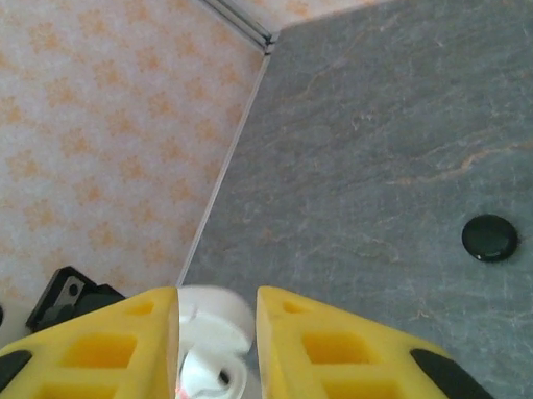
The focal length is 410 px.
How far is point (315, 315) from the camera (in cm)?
7.5
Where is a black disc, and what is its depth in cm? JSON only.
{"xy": [489, 235], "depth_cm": 41.1}
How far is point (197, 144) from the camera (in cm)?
89.9
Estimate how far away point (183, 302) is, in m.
0.14
